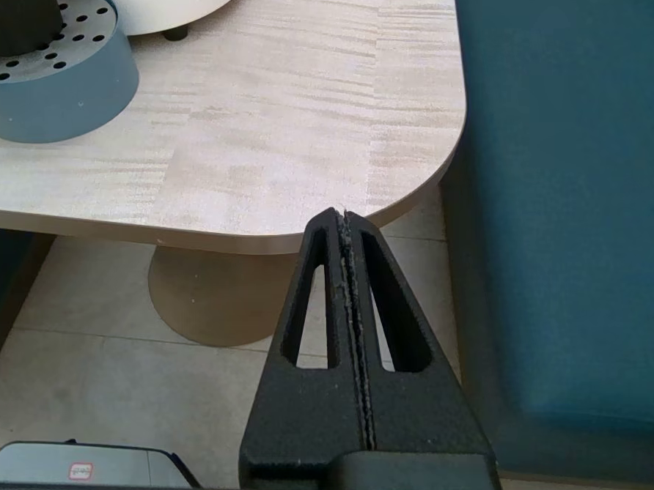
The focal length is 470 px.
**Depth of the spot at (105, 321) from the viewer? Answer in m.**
It's roughly 0.99 meters from the lens.

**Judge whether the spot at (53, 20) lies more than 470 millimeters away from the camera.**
no

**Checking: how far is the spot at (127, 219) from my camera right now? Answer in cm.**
About 28 centimeters.

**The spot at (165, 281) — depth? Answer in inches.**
The camera is 42 inches from the spot at (165, 281).

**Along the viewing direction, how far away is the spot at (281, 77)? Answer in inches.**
Maybe 14 inches.

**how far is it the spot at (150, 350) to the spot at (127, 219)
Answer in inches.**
30 inches or so.

